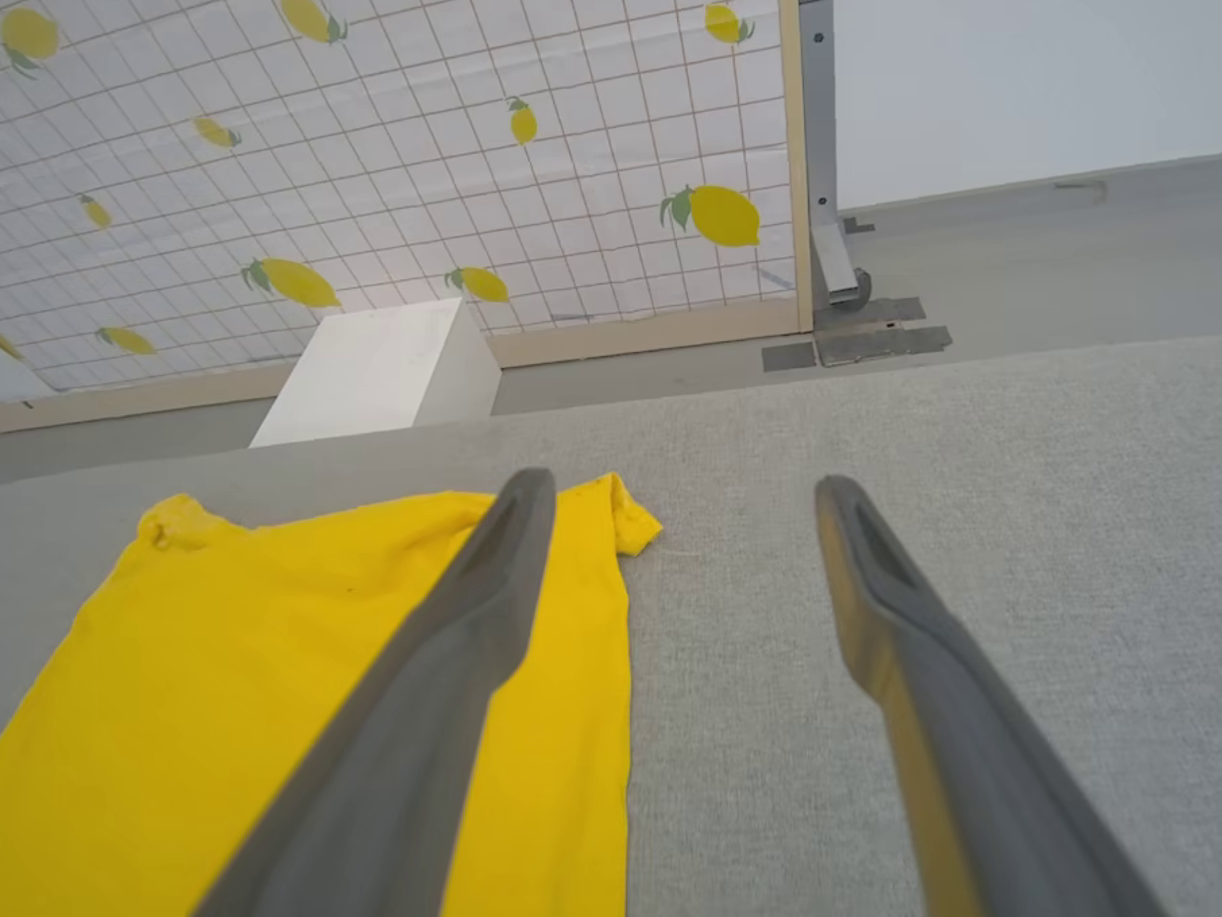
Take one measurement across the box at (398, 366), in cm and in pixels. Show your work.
Physical span ≈ 26.9 cm
Endpoints: (286, 381), (492, 355)
Apparent span = √((492 - 286)² + (381 - 355)²) = 208 px
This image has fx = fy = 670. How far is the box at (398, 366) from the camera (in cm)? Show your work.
Depth = focal length × physical span / apparent span = 670 × 26.9 / 208 = 86.6 cm
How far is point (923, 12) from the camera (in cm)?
79.2
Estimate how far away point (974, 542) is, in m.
0.30
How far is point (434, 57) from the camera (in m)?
0.69
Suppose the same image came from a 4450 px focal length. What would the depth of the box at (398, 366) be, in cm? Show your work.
Depth = focal length × physical span / apparent span = 4450 × 26.9 / 208 = 575.5 cm
